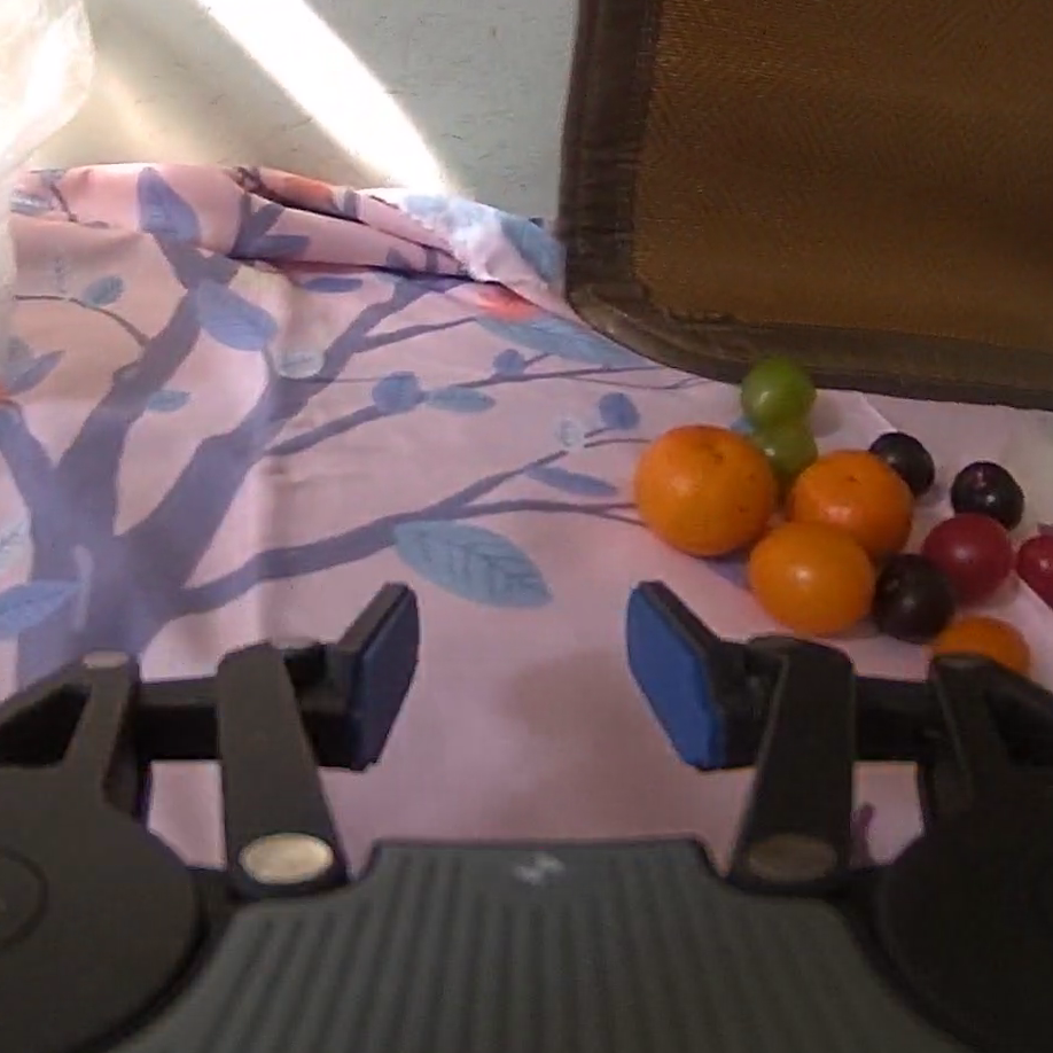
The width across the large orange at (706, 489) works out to 1.6 in.
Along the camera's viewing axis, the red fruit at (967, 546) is 9.4 in out.
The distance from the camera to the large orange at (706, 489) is 9.2 in.
